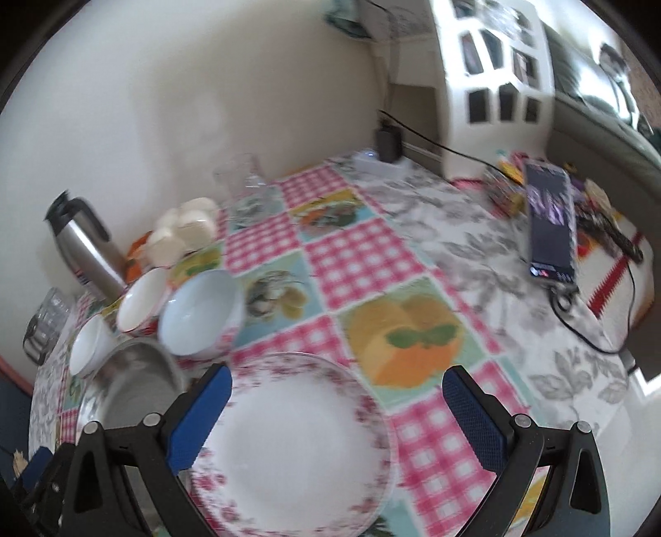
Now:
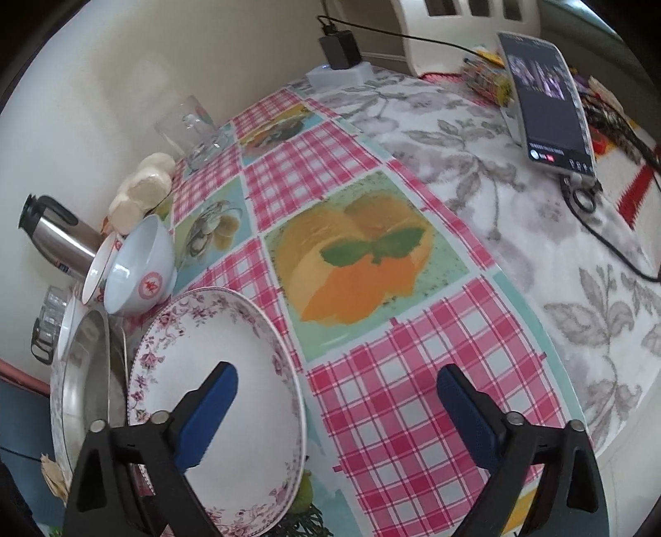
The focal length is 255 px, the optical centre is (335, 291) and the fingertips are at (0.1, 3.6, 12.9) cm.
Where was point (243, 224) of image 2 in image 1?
[312, 299]
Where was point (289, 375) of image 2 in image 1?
[378, 422]
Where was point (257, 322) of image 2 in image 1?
[346, 385]
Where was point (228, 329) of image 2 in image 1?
[308, 386]
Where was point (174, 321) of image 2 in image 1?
[251, 374]
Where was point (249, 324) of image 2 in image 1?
[334, 385]
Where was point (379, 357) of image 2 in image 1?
[429, 410]
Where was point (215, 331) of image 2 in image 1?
[294, 386]
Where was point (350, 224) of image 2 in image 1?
[406, 317]
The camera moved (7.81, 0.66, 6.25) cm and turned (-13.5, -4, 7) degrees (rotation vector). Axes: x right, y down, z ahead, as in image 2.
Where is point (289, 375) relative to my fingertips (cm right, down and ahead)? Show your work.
In image 1: (378, 422)
Lens distortion: too large to triangulate
Depth ≈ 12.3 cm
Right of the camera ≈ -2.3 cm
Down from the camera ≈ 4.2 cm
Offset = (right, down, depth) - fingertips = (-2.3, 4.2, 12.3) - (0.1, 3.6, 12.9) = (-2.4, 0.6, -0.6) cm
Would the fingertips close on that exact spot? maybe
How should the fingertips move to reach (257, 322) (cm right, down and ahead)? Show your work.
In image 1: (346, 385)
Lens distortion: small
Without the rotation = (346, 385) rotated by (13.5, 4, -7) degrees = (370, 319)
Parallax in x = 370 - 257 = 113 px
Pixels from centre = 370 - 335 = 35 px
Depth = (focal length * move right - pixels from centre * move ahead) / parallax = (255 * 7.81 - 35 * 6.25) / 113 = (1991.55 - 218.75) / 113 = 1772.8 / 113 = 15.7 cm
Right of the camera ≈ -5.0 cm
Down from the camera ≈ 2.0 cm
Offset = (right, down, depth) - fingertips = (-5.0, 2.0, 15.7) - (0.1, 3.6, 12.9) = (-5.1, -1.6, 2.8) cm
Would the fingertips close on that exact spot? no
